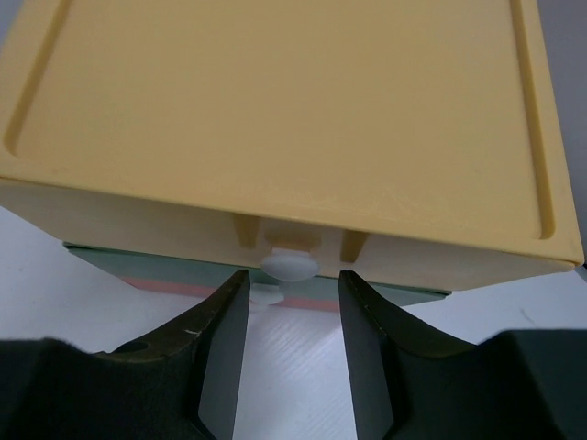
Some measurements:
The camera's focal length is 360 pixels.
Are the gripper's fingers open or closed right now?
Open
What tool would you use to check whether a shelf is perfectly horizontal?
A spirit level
Please report the distance between the lens and the yellow drawer at (275, 110). (Unit: inches) No need to be exact. Return JSON.
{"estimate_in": 5}
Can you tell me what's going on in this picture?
Two black gripper fingers point toward a small cabinet with a pale yellow-orange top and rounded white knobs, standing on a light surface.
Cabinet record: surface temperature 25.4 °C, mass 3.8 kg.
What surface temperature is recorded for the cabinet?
The cabinet's recorded surface temperature is 25.4 °C.
Tell me if the spot at pixel (160, 290) is farther away than the spot at pixel (355, 301). Return JSON.
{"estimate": true}
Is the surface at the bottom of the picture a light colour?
Yes
